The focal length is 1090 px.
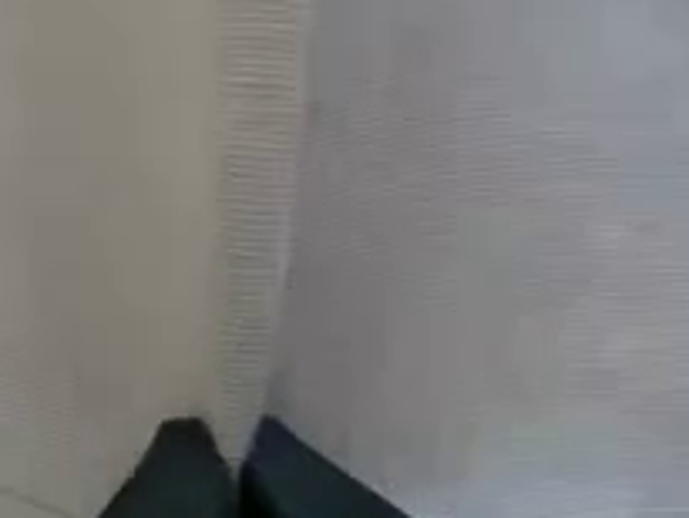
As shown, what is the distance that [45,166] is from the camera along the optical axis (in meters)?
0.12

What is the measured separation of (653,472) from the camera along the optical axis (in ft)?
0.40

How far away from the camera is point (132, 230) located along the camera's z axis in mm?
117

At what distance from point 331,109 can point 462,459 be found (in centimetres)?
4.0

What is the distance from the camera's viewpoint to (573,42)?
11.7 cm

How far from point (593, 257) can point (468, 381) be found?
0.02 meters

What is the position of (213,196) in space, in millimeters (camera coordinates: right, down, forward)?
(-14, -7, 118)

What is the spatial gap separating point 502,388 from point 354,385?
0.60 inches

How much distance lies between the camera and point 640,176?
0.394ft

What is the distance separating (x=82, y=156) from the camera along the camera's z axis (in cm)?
11.6

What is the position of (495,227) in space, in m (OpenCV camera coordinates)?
(0.015, -0.003, 0.119)

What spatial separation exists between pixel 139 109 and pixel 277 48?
0.052ft

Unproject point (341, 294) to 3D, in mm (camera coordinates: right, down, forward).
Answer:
(-1, 4, 120)

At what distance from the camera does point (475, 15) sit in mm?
116

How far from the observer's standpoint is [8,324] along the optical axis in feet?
0.38

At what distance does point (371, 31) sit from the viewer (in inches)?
4.59

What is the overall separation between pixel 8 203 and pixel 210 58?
0.03 metres

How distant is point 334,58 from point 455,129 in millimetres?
14
